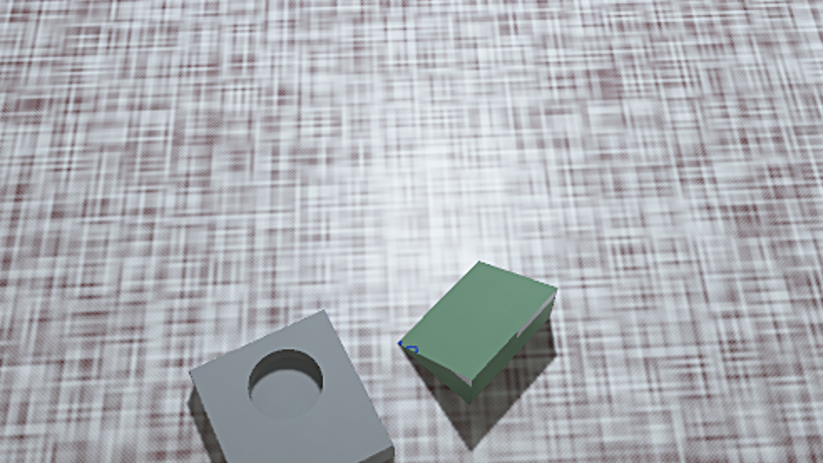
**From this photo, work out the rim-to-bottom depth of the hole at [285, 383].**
Approximately 9mm.

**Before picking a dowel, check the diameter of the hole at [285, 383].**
Approximately 31mm.

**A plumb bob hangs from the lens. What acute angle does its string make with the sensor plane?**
Approximately 60 degrees.

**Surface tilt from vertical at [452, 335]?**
Approximately 55 degrees.

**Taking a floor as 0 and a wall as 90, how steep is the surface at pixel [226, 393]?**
Approximately 0 degrees.

